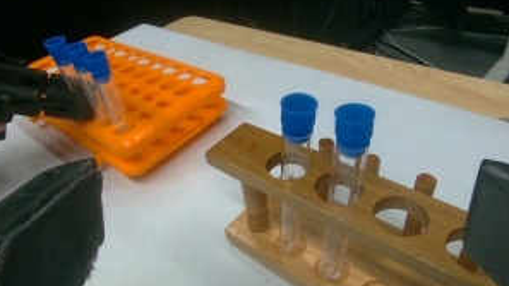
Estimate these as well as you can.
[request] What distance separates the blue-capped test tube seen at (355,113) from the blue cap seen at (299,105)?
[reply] As the crow flies, the blue-capped test tube seen at (355,113) to the blue cap seen at (299,105) is 26 mm.
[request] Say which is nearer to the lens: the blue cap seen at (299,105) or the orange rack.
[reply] The blue cap seen at (299,105) and the orange rack differ in depth, and the closer of them is the blue cap.
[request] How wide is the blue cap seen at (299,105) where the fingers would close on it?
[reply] The blue cap seen at (299,105) has a width of 14 mm.
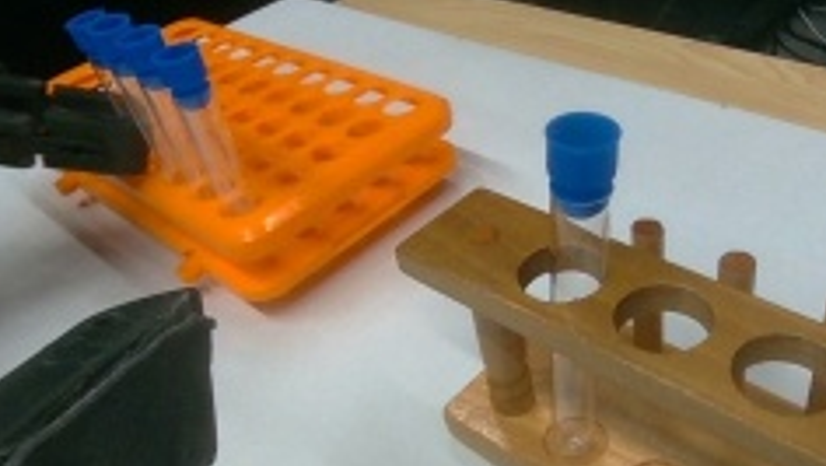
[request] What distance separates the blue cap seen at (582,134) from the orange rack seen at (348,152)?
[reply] As the crow flies, the blue cap seen at (582,134) to the orange rack seen at (348,152) is 185 mm.
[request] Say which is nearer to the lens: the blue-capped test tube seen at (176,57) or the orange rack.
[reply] The blue-capped test tube seen at (176,57) and the orange rack differ in depth, and the closer of them is the blue-capped test tube.
